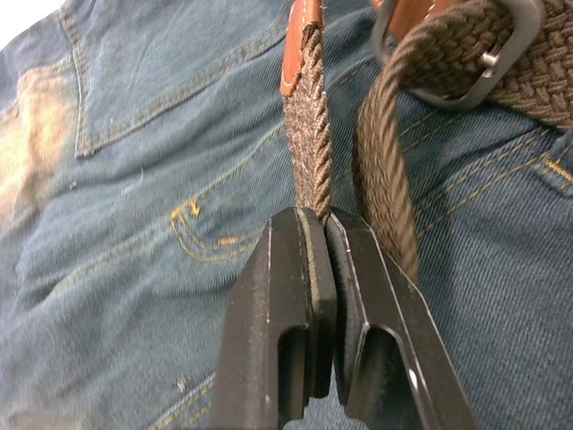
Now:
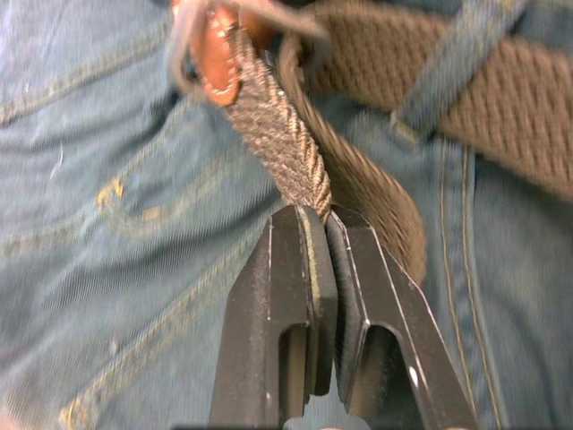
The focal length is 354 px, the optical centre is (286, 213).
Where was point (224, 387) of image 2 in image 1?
on the gripper
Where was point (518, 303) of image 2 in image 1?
out of view
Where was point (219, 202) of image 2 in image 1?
hidden
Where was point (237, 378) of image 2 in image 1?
on the gripper
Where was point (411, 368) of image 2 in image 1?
on the gripper
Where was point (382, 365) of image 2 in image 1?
on the gripper
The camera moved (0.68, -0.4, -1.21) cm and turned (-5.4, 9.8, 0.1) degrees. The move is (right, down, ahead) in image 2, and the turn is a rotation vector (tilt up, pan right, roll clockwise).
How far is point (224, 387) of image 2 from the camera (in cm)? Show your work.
Match in image 1: it moves with the camera, so can't triangulate
Depth ≈ 5.3 cm
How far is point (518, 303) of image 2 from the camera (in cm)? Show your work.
Match in image 1: out of view, so can't triangulate
Depth ≈ 12.2 cm
